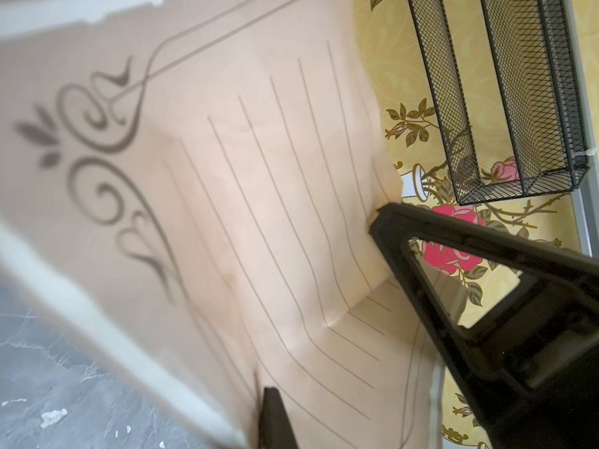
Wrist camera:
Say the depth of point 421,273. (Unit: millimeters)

about 130 millimeters

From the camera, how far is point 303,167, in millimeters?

about 98 millimeters

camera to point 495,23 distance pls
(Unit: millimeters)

about 451 millimeters

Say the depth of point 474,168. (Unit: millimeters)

about 562 millimeters

